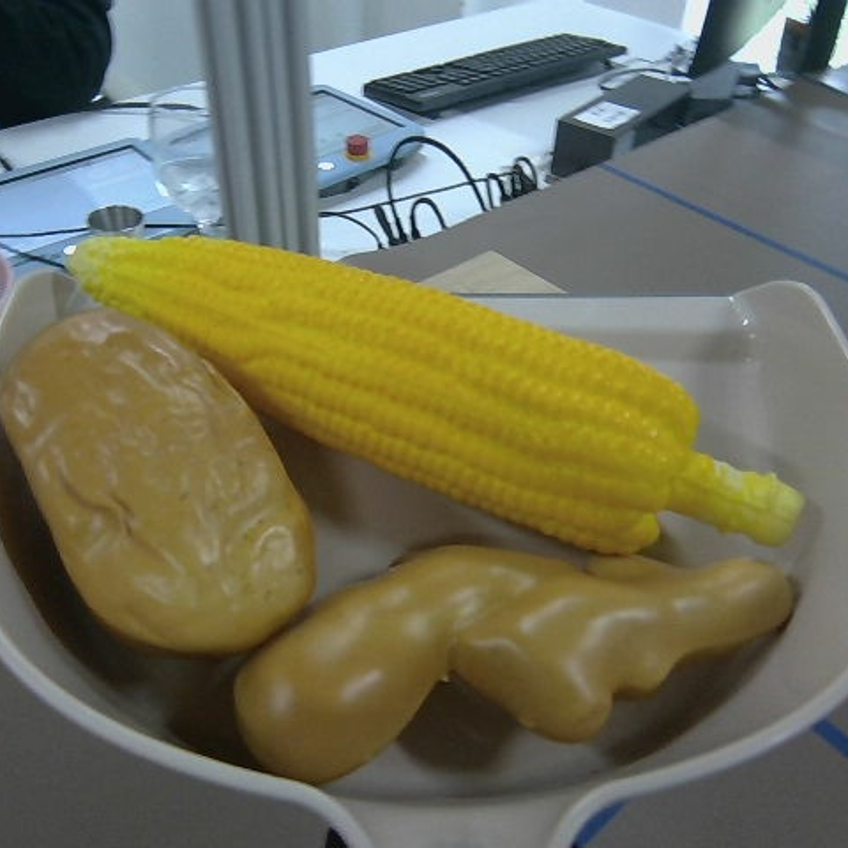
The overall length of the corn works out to 19.8 centimeters.
